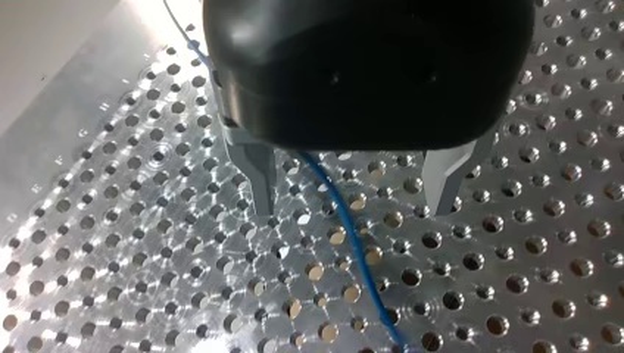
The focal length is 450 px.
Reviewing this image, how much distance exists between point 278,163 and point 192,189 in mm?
49

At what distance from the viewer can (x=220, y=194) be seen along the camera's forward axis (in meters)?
0.236

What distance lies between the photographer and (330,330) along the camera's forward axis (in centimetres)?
20.2

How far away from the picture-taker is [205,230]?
23.0cm

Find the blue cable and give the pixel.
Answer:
(352,236)

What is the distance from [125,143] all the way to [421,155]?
0.166 m

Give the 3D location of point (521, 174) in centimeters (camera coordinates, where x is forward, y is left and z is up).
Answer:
(21.5, -9.8, 0.8)

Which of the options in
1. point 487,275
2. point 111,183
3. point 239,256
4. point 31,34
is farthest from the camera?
point 31,34

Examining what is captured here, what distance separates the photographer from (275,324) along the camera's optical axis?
0.206 meters

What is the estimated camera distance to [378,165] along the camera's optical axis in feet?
0.750

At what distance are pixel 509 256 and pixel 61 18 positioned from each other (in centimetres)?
32.1

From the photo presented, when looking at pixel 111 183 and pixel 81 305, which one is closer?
pixel 81 305

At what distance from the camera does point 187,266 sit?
0.224 meters

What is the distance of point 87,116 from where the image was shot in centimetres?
26.9

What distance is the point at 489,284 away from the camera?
0.198 metres

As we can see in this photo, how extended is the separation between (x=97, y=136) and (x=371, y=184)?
163 millimetres

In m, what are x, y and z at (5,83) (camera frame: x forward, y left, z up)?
(0.293, 0.204, 0.070)
